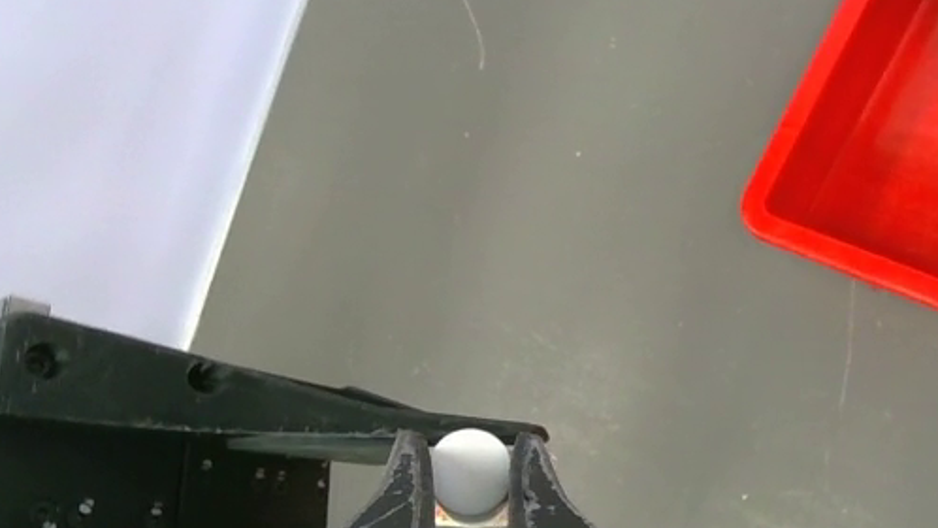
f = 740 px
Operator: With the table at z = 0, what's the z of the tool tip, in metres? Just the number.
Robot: 0.354
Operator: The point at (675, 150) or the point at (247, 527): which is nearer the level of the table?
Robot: point at (675, 150)
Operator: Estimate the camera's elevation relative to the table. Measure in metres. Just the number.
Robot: 0.482
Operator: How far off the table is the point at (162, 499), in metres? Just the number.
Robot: 0.364
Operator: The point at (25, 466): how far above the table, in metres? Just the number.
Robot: 0.395
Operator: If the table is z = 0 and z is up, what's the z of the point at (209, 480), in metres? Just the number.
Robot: 0.351
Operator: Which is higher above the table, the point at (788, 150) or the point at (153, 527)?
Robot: point at (153, 527)
